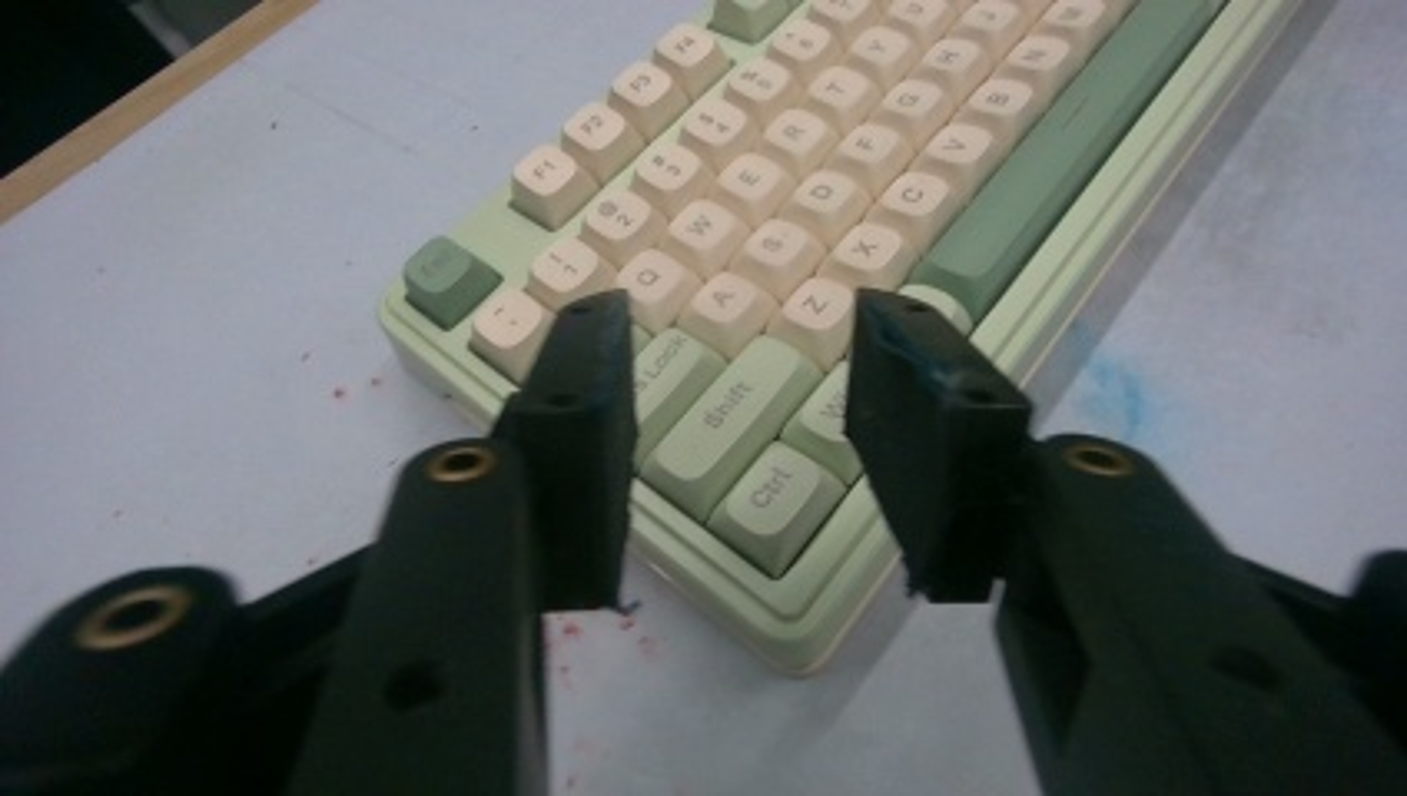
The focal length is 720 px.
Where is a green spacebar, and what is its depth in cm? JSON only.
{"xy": [970, 266], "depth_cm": 15.3}
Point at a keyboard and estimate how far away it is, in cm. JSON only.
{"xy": [920, 147], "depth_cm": 18.0}
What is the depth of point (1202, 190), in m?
0.18
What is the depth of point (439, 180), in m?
0.26
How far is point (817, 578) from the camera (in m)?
0.13
